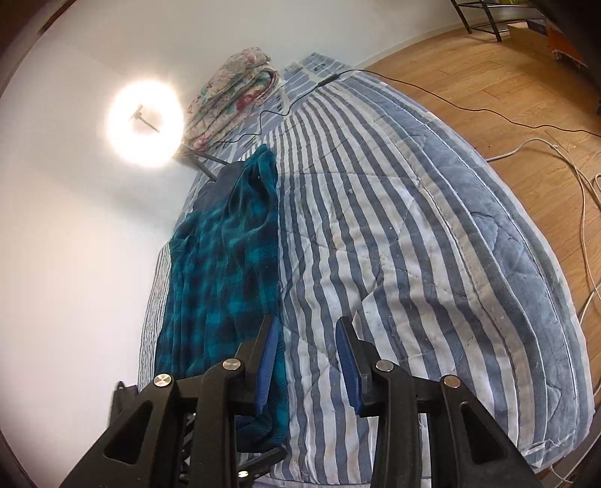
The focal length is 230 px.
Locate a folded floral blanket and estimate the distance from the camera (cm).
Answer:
(233, 98), 100.4 cm

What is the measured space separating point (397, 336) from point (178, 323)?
406 millimetres

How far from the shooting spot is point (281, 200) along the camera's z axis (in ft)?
1.216

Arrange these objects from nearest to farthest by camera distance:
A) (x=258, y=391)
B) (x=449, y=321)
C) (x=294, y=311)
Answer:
(x=258, y=391)
(x=449, y=321)
(x=294, y=311)

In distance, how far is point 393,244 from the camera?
21.3 cm

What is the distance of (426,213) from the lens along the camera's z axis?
0.653 ft

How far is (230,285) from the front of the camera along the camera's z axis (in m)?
0.345

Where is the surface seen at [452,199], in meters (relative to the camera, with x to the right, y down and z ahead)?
(0.144, -0.057, 0.185)

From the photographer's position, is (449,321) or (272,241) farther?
(272,241)

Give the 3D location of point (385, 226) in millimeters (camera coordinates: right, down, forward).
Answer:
(85, -33, 227)

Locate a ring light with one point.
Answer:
[144,124]

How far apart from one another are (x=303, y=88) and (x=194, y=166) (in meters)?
0.939

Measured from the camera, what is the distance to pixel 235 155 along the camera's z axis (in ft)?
2.608

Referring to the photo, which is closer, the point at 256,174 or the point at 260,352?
the point at 260,352

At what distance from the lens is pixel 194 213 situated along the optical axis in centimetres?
64.3

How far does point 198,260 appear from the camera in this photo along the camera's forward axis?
0.500m

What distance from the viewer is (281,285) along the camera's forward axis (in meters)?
0.291

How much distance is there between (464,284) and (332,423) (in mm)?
164

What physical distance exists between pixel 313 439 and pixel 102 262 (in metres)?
0.998
